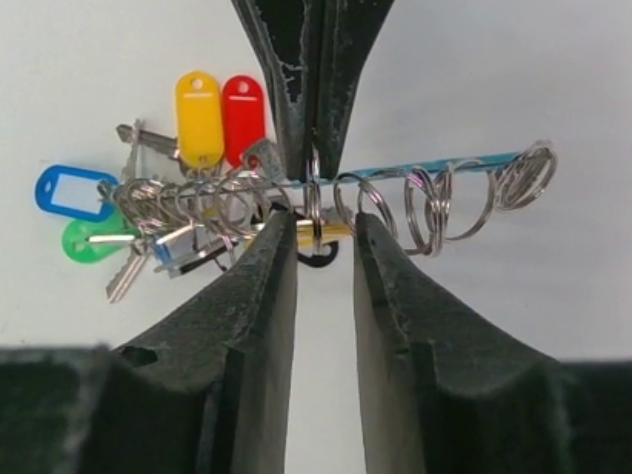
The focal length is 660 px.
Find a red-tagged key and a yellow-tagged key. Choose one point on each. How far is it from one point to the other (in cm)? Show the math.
Red-tagged key: at (242, 93), depth ≈ 34.2 cm
Yellow-tagged key: at (202, 150), depth ≈ 32.8 cm
Offset in the image plane ≈ 3.4 cm
Depth offset = 34.2 − 32.8 = 1.4 cm
Total distance = √(offset in the image plane² + depth offset²) = √(3.4² + 1.4²) = 3.7 cm
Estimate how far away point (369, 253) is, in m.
0.117
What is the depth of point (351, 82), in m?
0.146
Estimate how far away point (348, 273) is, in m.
0.347
